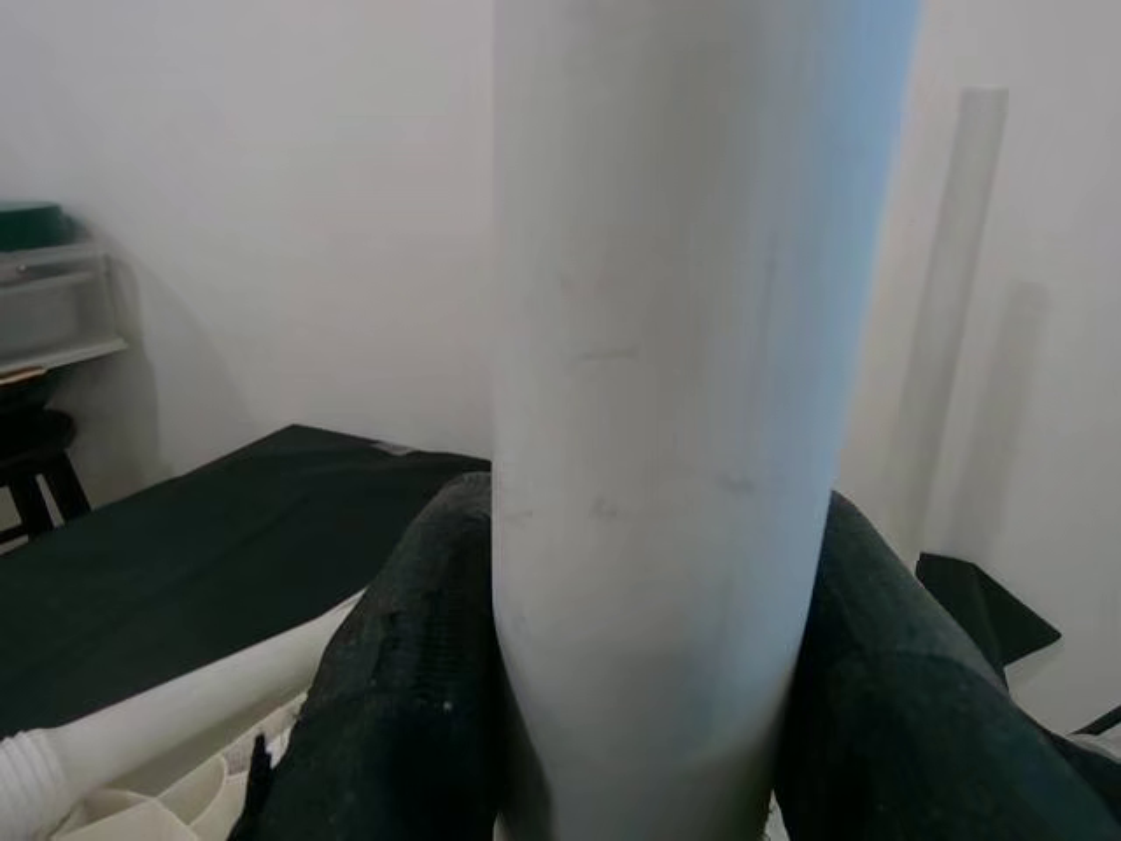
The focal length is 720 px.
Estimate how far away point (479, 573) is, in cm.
6.8
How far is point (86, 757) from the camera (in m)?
0.39
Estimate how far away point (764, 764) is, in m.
0.07
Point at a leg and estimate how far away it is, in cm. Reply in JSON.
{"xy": [666, 403], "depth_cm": 5.4}
